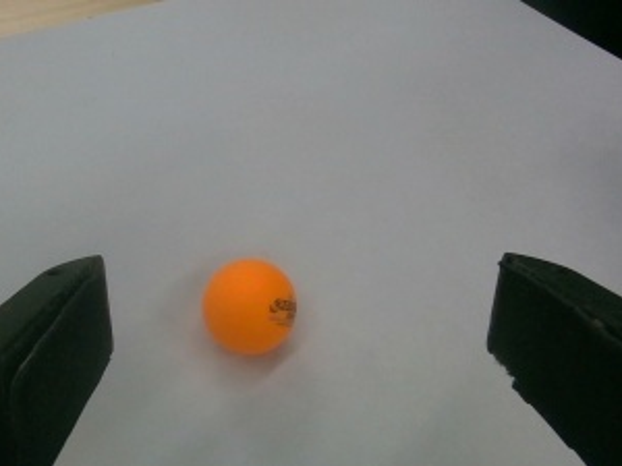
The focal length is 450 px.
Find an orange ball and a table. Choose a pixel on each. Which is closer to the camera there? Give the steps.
Orange ball: at (249, 307), depth ≈ 17.4 cm
Table: at (397, 133), depth ≈ 30.5 cm
Comparison: 17.4 < 30.5
Closer to the camera: orange ball
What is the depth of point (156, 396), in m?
0.18
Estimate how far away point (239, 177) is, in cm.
26.0
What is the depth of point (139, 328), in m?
0.20
